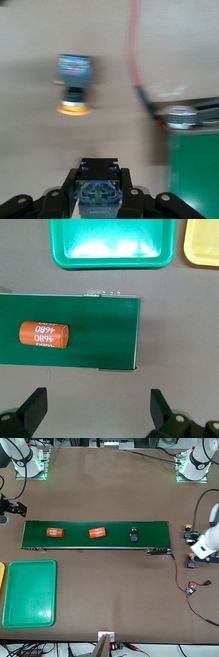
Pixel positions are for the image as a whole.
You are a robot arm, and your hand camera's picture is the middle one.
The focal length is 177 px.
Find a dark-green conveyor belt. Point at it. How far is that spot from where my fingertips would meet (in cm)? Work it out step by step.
Where the fingertips would meet: at (100, 393), depth ≈ 16.4 cm
Dark-green conveyor belt: at (93, 310), depth ≈ 34.5 cm
Forward = object depth - fingertip depth = 34.5 - 16.4 = 18.1 cm
Right of the fingertips ≈ -2.6 cm
Down from the fingertips ≈ -9.6 cm
Straight-line distance = sqrt(forward^2 + right^2 + down^2) = sqrt(18.1^2 + (-2.6)^2 + (-9.6)^2) = 20.7 cm
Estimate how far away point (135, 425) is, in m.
0.492
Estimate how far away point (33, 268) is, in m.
0.393
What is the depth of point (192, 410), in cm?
47.7
